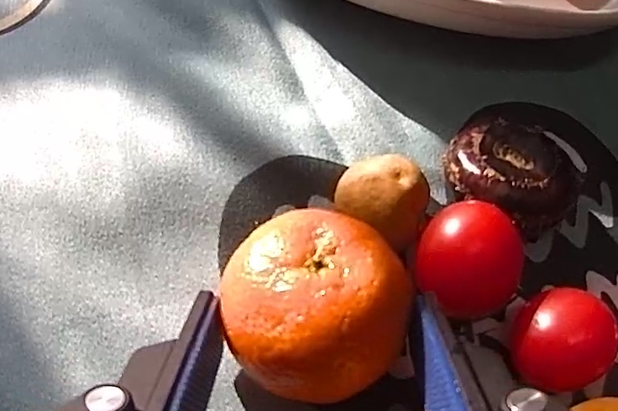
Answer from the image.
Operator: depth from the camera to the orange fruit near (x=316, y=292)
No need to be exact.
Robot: 4 in
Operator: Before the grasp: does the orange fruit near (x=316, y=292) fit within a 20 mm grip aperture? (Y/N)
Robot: N
